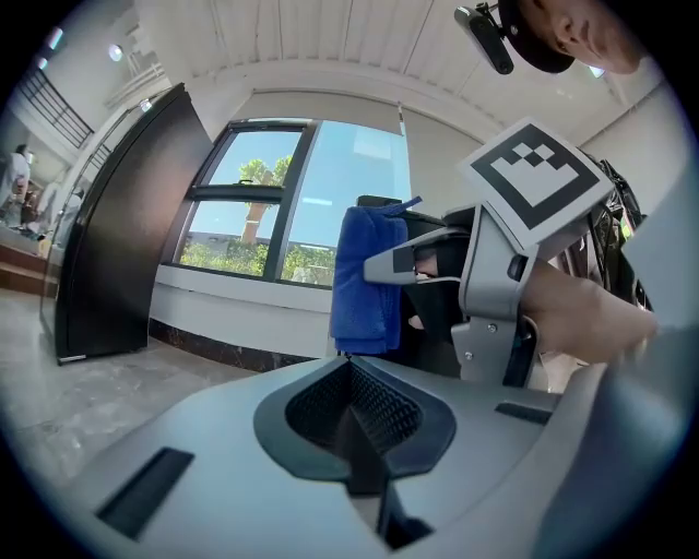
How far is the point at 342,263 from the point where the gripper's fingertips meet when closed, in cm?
8.9

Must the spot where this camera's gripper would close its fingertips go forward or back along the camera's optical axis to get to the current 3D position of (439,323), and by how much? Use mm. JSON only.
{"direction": "forward", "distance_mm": 23}

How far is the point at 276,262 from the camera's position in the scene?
0.928 metres

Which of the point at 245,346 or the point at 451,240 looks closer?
the point at 451,240

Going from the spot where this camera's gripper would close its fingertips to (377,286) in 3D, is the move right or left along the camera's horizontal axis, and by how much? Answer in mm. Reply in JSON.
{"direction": "right", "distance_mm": 21}

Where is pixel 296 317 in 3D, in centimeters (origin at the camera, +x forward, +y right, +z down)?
(66.2, -21.4, 17.2)

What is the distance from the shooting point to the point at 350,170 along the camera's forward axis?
1.198m

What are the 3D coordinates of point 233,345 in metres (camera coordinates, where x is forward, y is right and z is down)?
(0.599, -0.494, 0.300)

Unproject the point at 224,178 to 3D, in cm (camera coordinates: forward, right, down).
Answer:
(107.6, -103.4, -82.2)

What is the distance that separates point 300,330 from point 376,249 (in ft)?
1.954

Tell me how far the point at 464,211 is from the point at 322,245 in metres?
1.028

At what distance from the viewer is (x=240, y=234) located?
1.040 metres

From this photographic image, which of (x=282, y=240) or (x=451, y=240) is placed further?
(x=282, y=240)

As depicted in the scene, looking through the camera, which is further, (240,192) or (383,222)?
(240,192)

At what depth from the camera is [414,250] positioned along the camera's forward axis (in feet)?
0.374

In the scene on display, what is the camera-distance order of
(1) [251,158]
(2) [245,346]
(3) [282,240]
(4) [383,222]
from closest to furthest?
1. (4) [383,222]
2. (2) [245,346]
3. (3) [282,240]
4. (1) [251,158]

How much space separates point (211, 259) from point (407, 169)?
1.675 metres

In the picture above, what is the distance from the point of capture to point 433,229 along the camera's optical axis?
219mm

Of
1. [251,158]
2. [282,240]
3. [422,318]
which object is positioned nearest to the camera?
[422,318]

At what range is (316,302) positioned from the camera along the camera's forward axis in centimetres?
67.2

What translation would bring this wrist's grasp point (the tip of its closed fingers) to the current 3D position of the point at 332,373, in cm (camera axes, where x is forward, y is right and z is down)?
(-2.2, -1.7, 0.4)

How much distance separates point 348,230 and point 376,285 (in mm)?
62

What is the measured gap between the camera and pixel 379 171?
123.3 centimetres

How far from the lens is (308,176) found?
1144mm

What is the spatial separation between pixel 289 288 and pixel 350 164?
3.772 ft

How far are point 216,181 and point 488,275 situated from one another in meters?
1.735

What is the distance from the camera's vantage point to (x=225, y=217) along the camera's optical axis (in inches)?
41.15
